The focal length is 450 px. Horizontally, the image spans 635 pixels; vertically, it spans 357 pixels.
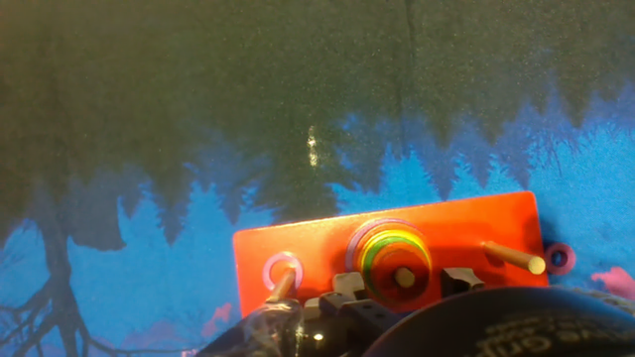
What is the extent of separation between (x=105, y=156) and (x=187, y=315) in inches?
4.33

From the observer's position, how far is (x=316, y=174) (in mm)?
277

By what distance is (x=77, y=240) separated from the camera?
276 millimetres

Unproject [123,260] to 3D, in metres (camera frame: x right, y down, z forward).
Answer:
(-0.122, 0.048, 0.275)

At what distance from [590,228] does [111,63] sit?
31.1 cm

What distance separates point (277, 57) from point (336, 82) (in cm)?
4.1

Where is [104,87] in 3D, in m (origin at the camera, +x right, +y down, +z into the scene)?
(-0.136, -0.058, 0.280)

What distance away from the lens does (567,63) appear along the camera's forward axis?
27.8 cm

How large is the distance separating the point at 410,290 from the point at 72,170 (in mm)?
214

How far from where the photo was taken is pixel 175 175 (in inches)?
10.93

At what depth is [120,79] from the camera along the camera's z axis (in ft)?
0.919

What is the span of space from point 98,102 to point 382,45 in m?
0.180

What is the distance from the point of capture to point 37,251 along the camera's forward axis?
276 millimetres

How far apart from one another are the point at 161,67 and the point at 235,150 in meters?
0.069

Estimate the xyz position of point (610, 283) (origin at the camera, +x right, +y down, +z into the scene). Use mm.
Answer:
(173, 61, 272)

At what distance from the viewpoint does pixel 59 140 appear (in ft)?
0.914

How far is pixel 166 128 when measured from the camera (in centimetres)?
27.9

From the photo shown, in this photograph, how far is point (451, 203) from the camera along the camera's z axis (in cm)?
26.8
